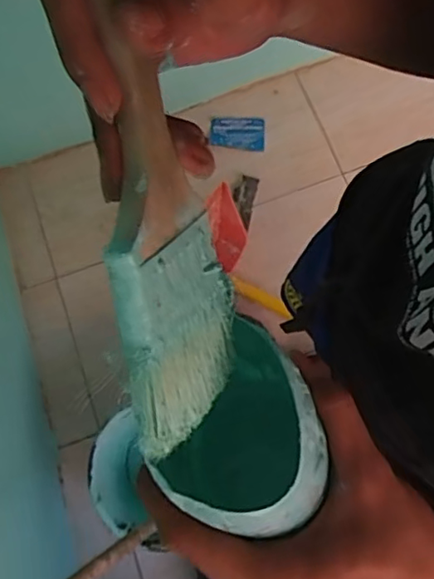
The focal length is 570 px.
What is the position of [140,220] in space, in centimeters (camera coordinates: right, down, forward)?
(-2.5, -2.3, 18.6)

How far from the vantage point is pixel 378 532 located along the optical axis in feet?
0.79

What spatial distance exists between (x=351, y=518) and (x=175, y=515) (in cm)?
7.2

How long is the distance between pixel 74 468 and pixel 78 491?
1.99 inches

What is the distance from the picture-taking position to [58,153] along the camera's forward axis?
1576mm

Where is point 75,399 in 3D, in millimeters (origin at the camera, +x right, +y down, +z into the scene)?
(-356, 273, 1489)

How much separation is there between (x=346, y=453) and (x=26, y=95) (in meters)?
1.40

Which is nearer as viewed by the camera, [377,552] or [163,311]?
[163,311]

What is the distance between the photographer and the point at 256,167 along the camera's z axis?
5.011 feet

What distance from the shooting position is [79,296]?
1.54 meters

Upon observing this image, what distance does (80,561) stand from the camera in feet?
4.17

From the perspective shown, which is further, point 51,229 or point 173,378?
point 51,229

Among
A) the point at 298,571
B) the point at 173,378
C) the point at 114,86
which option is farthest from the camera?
the point at 298,571

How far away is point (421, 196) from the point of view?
1.077 ft

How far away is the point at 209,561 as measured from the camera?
235 millimetres

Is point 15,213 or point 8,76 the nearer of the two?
point 8,76

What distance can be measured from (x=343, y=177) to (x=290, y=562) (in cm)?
145.5

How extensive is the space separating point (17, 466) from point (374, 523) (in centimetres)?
128.1

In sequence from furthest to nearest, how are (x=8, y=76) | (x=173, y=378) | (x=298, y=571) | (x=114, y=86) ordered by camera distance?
(x=8, y=76) > (x=298, y=571) > (x=173, y=378) > (x=114, y=86)

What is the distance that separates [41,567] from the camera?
1218 mm

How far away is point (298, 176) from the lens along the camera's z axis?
1559mm

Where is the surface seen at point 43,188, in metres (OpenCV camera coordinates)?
(-0.479, -0.281, 1.572)
